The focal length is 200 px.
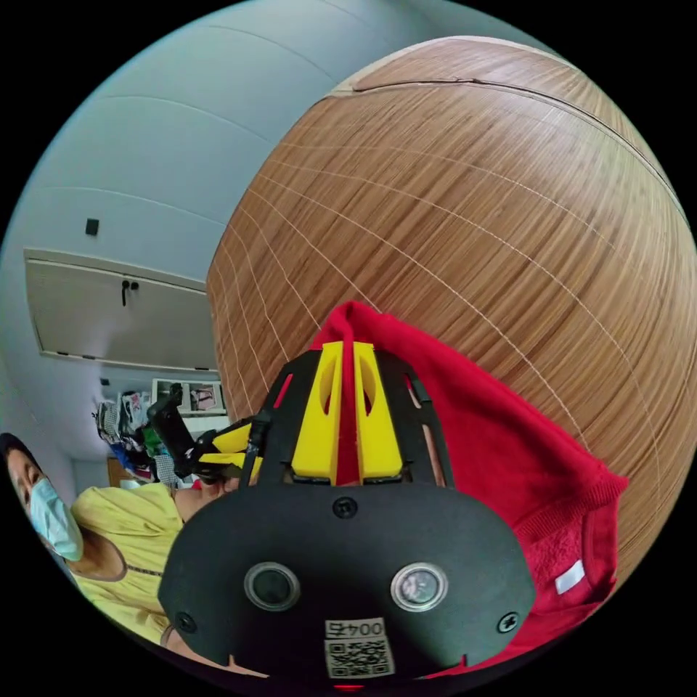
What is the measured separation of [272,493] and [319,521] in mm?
16

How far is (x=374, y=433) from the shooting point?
0.072 metres

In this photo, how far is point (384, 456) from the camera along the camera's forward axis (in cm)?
6.5

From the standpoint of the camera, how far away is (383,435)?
0.235 feet

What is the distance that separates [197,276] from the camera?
1.158 m

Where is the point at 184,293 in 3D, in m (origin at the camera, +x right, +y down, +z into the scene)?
(-1.252, -0.459, 1.181)

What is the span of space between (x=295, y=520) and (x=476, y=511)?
5.1 cm

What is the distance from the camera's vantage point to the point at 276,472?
0.059 m

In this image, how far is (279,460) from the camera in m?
0.062

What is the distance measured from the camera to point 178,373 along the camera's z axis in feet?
5.417

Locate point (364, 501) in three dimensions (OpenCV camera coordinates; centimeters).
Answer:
(0.4, 4.0, 4.7)

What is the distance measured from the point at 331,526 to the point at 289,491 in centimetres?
1.6

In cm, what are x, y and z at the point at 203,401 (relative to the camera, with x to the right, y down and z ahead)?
(-155.9, 48.6, 177.6)

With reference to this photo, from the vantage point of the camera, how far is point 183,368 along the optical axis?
5.556ft

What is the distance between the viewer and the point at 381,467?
0.062 meters

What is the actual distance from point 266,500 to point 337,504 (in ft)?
0.066

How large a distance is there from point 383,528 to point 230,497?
44 millimetres
